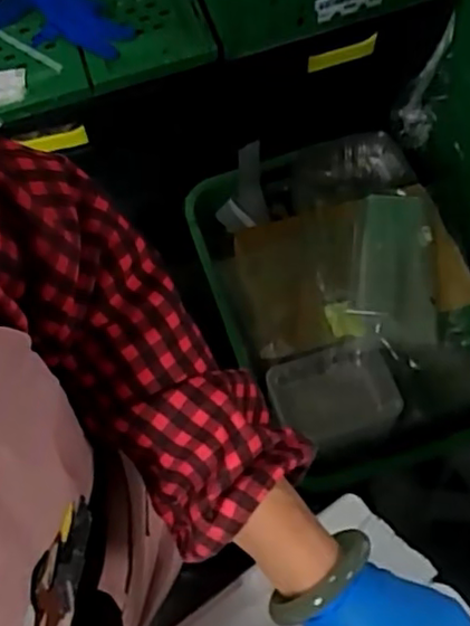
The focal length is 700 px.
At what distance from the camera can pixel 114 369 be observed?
1.330ft

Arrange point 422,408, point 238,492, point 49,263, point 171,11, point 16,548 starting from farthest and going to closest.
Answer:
point 422,408 > point 171,11 > point 238,492 > point 49,263 > point 16,548

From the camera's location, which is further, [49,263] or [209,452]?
[209,452]

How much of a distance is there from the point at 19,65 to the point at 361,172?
0.56 metres

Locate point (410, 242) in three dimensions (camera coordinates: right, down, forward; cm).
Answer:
(24.9, -10.3, 101.6)

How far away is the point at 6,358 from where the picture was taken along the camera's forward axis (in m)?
0.30

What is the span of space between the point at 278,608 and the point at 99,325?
192 millimetres

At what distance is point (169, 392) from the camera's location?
1.323 feet

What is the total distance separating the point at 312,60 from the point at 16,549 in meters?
0.84

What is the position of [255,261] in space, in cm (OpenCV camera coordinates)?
(2.8, -7.6, 101.5)

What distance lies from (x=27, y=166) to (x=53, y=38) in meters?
0.66

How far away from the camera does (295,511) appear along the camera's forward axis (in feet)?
1.34

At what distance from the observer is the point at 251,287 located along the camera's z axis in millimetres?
1011

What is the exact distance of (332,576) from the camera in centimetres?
40.6

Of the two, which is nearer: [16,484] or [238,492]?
[16,484]

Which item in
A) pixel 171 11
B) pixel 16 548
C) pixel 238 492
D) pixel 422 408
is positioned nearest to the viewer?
pixel 16 548

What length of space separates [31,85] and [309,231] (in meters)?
0.45

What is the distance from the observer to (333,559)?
0.40 m

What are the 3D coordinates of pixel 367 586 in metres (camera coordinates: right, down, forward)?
(0.073, 0.151, 0.408)

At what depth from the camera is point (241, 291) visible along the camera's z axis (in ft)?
3.32

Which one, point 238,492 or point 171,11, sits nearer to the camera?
point 238,492

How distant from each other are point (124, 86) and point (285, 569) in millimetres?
713

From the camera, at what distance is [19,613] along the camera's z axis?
0.28 meters
